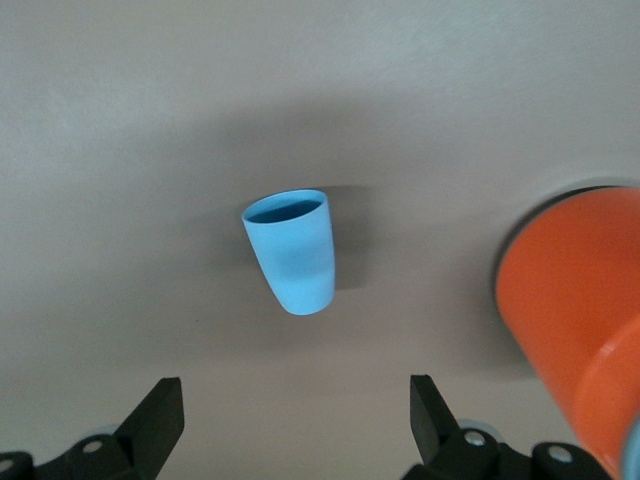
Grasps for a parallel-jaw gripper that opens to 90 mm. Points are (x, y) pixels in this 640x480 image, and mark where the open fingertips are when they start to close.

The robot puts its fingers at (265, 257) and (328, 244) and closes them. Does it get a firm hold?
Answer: No

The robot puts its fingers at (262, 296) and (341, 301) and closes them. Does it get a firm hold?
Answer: No

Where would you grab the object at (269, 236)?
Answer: [[254, 269], [345, 252]]

